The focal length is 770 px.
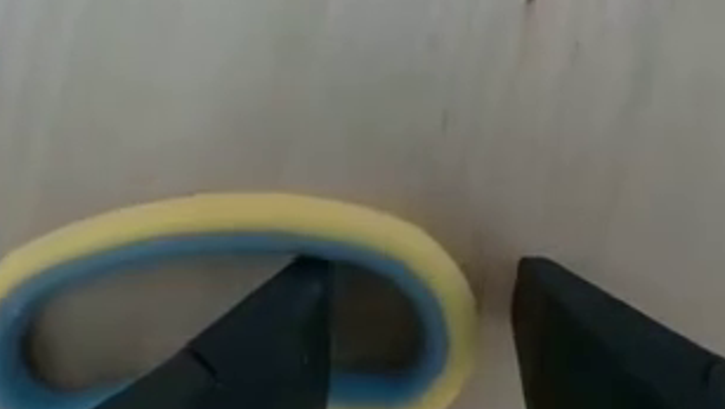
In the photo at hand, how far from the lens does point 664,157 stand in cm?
10.0

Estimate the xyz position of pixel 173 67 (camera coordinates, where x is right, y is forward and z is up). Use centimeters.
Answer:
(-2.4, 9.7, 1.8)

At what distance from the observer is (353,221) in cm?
9.9

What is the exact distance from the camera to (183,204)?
0.327 ft

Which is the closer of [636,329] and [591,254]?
[636,329]

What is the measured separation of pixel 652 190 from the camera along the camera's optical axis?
3.97 inches

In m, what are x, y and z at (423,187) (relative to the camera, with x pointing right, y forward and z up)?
(0.008, 0.100, 0.002)

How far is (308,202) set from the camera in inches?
3.93

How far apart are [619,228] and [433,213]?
0.025 m

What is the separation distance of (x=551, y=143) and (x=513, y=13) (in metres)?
0.018

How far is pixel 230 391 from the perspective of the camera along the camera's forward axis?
6.7 centimetres

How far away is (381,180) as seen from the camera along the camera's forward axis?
10.0 cm

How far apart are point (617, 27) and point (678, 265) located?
0.032 m

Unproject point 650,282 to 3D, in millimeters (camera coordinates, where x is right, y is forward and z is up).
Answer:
(38, 101, -10)

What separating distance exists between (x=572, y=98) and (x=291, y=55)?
1.45 inches

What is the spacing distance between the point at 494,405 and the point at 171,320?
0.047 meters

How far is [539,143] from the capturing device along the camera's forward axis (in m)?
0.100

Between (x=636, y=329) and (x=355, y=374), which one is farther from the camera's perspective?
(x=355, y=374)

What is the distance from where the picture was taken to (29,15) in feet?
0.314
